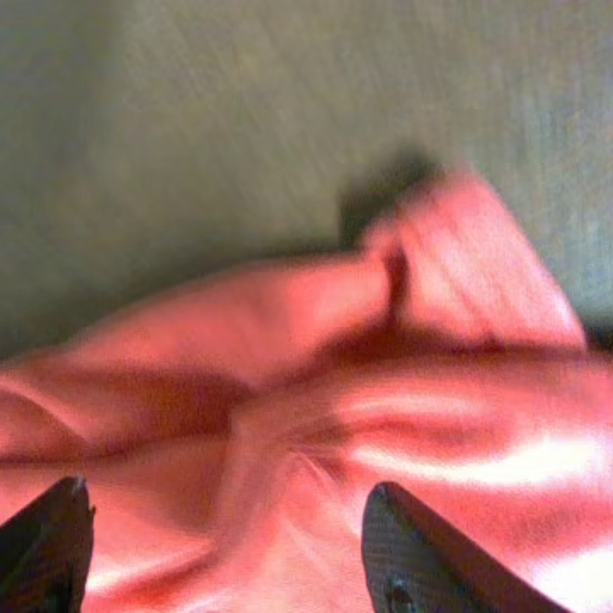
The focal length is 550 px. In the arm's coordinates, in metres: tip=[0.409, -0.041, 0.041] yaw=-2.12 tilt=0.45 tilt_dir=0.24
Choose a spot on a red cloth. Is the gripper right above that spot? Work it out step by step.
Red cloth: at (317, 377)
Where the gripper would land: (274, 440)
Offset right in the picture ≈ 0.008 m
Offset up in the picture ≈ 0.014 m
Picture right, in the arm's axes = (cos(yaw), sin(yaw)) = (cos(-2.12), sin(-2.12)) = (-0.522, -0.853)
Picture up, in the arm's axes = (-sin(yaw), cos(yaw)) = (0.853, -0.522)
Move = offset right * picture right + offset up * picture up = 0.008 * (-0.522, -0.853) + 0.014 * (0.853, -0.522) = (0.008, -0.014) m
Goal = tip + move = (0.409, -0.041) + (0.008, -0.014) = (0.417, -0.055) m
Distance to move = sqrt(0.008^2 + (-0.014)^2) = 0.016 m
Lined up (within 0.02 m)? 0.016 < 0.02, so yes
